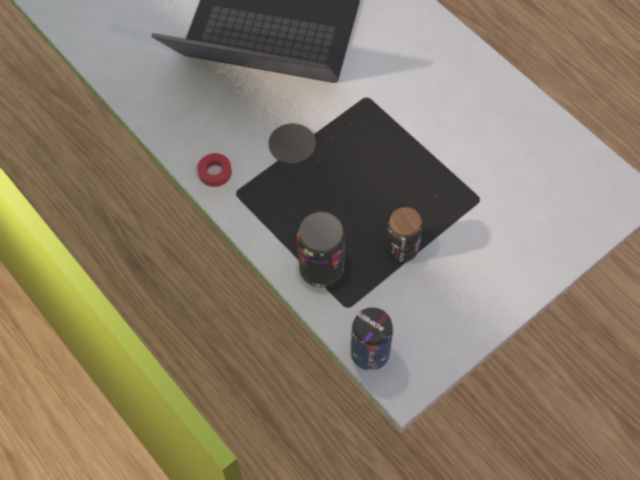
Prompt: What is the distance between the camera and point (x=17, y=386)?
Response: 2.42 metres

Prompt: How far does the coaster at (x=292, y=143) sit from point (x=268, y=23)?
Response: 0.30 metres

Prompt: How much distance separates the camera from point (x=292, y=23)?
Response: 2.05 metres

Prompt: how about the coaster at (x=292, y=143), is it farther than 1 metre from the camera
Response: yes

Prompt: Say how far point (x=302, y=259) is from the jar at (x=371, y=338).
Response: 0.20 metres

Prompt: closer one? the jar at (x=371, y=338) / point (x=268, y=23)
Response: the jar at (x=371, y=338)

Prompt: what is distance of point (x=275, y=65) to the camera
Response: 1.89 metres

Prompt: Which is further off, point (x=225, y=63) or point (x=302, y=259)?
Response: point (x=225, y=63)

